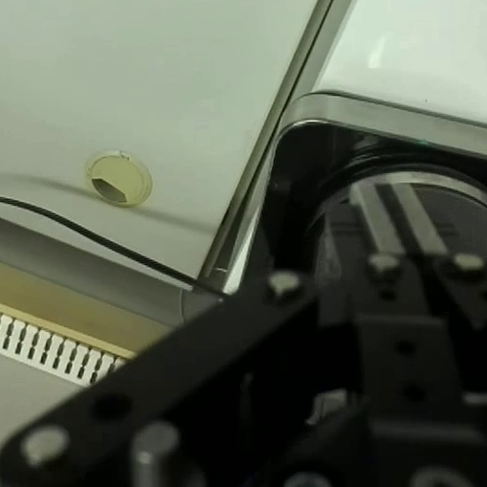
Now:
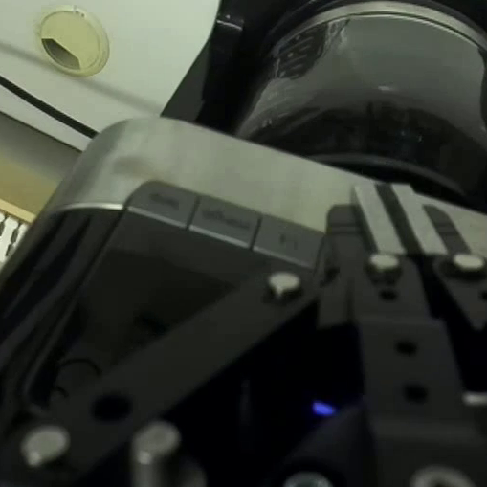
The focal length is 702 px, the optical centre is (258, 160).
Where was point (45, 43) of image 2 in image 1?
[95, 182]
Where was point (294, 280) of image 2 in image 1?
on the gripper
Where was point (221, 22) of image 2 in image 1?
[274, 190]
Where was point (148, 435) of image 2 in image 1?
on the gripper
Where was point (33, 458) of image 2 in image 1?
on the gripper
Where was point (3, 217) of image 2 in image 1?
[80, 344]
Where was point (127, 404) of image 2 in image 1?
on the gripper
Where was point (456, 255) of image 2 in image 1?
on the gripper
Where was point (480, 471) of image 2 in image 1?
on the gripper
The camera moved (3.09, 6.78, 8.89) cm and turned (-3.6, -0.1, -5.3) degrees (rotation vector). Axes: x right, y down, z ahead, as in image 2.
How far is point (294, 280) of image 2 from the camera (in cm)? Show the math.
Match in image 1: it moves with the camera, so can't triangulate
Estimated depth ≈ 12.1 cm
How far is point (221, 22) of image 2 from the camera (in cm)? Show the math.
Match in image 1: (274, 190)
Lens distortion: small
With the camera's turn undone = (274, 190) rotated by (3.6, 0.1, 5.3) degrees = (274, 147)
Shift in y = 147 - 22 = 125 px
Pixels from centre = 147 - 160 = -13 px
Depth = (focal length × move down - pixels from centre × move ahead) / shift = (702 × 6.78 - (-13) × 8.89) / 125 = (4759.56 - (-115.57)) / 125 = 4875.13 / 125 = 39.0 cm
